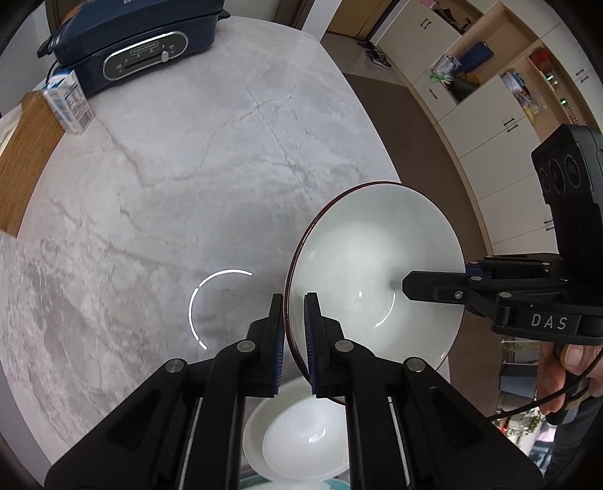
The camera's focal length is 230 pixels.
Input: How far from the camera would you say the big bowl seen at [377, 271] is (mm)? Number only.
Output: 172
Input: how much further is pixel [469, 392] than the small white bowl seen at [301, 441] from the cam
Give it in mm. Number only.
Output: 1112
Input: Does pixel [436, 182] lie farther from the camera than the marble table seen at [188, 169]?
Output: Yes
Input: For this image, determine the depth of pixel [104, 232]. Give it in mm. Number only.
Output: 238
Input: Tell which is farther away: pixel [262, 112] or pixel [249, 316].
Output: pixel [262, 112]
Input: Which one is more distant from the lens: pixel [286, 393] or pixel [456, 184]?
Output: pixel [456, 184]
